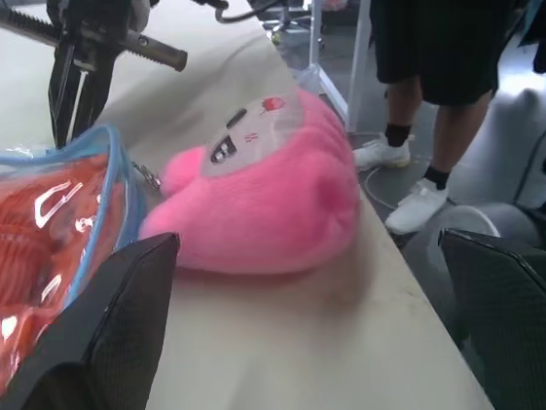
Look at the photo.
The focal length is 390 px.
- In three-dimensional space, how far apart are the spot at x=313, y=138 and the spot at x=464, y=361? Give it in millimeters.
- 101mm.
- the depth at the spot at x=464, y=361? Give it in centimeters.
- 13.9cm.
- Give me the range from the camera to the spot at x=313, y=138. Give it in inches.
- 6.0in.
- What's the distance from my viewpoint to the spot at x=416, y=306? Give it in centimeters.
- 15.8cm.
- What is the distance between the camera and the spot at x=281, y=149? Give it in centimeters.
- 14.8cm.
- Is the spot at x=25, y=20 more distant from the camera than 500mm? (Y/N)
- N.
